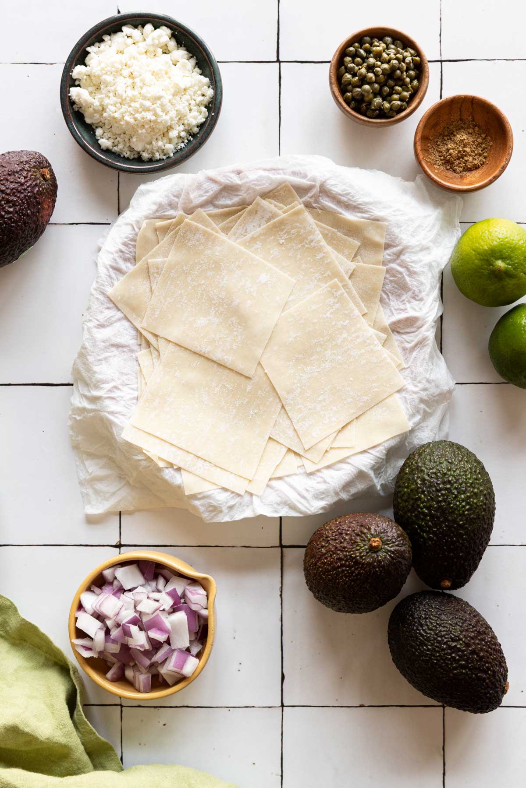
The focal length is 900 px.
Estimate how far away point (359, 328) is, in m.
0.62
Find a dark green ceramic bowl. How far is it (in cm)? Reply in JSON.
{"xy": [88, 130], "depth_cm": 62.7}
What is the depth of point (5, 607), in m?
0.63
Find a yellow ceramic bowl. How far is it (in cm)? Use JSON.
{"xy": [101, 665], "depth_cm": 61.7}
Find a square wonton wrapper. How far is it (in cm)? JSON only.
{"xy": [327, 365], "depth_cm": 62.2}
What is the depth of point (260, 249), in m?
0.63
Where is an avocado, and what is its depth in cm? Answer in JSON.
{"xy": [445, 511], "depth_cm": 58.0}
